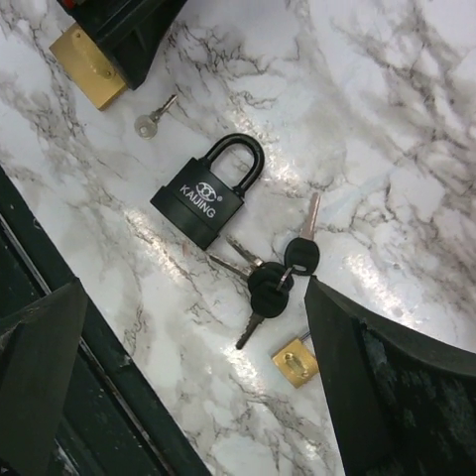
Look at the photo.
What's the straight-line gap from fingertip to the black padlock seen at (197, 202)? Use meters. 0.144m.
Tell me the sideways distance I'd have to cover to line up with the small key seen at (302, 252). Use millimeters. Right 77mm.
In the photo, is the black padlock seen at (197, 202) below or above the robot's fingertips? Above.
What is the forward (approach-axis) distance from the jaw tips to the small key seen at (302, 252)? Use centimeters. 10.0cm.
